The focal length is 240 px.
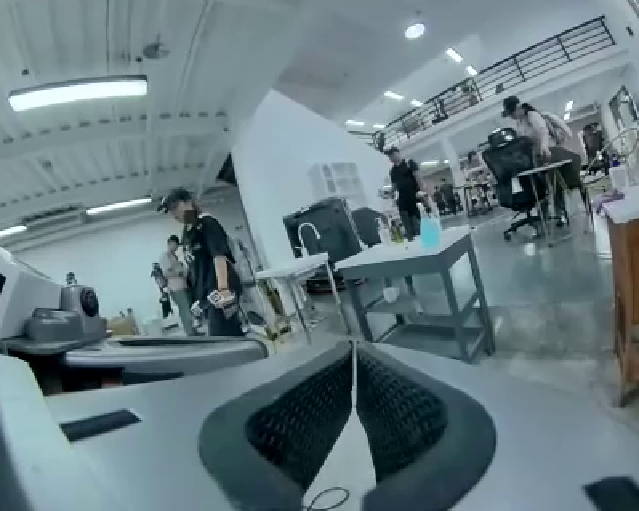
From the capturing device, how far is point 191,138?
10.339ft

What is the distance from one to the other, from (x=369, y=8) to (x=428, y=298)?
6220 mm

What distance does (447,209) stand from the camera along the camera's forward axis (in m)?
5.83

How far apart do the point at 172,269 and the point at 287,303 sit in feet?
6.78

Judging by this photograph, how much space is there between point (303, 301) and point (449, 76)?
7.04 meters

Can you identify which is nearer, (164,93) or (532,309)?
(532,309)

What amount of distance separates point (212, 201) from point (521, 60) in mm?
7827

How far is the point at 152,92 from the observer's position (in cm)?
193.9

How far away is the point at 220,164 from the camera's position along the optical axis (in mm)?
3856

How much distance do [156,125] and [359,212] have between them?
2.59 meters

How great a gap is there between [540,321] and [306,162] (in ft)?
12.24

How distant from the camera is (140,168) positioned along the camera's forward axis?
347.2cm

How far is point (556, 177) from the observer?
4.342ft

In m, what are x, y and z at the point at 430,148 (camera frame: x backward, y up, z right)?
(-6.031, 3.066, 3.121)

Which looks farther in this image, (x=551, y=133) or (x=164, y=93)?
(x=164, y=93)

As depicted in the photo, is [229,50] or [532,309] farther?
[229,50]

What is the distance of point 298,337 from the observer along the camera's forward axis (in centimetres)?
257.0

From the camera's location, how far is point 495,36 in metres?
3.48

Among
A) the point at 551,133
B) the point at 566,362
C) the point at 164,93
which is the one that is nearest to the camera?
the point at 566,362

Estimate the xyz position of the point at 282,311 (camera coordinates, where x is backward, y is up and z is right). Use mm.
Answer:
(-2925, -672, -446)

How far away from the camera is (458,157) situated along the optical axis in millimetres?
5462

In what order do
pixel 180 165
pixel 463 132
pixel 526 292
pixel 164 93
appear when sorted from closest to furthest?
pixel 526 292 → pixel 164 93 → pixel 180 165 → pixel 463 132

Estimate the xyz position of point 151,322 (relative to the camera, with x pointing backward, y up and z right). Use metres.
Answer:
(-4.448, -1.377, -3.356)
